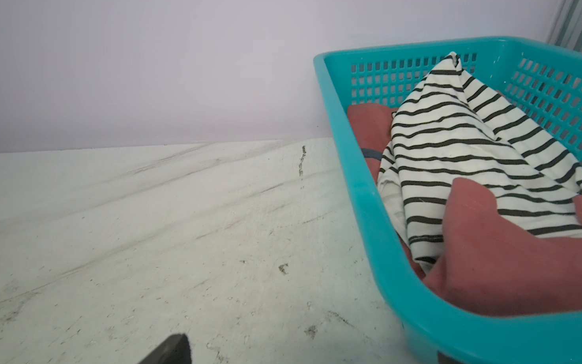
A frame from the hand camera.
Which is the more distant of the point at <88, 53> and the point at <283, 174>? The point at <88, 53>
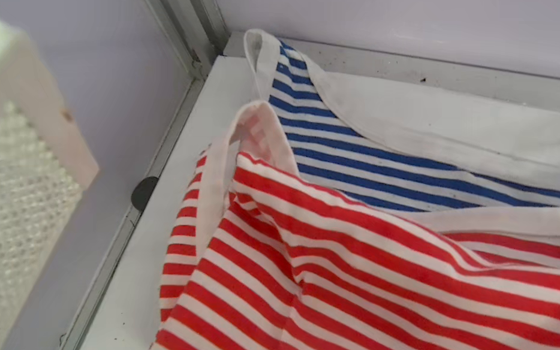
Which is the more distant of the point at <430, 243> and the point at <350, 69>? The point at <350, 69>
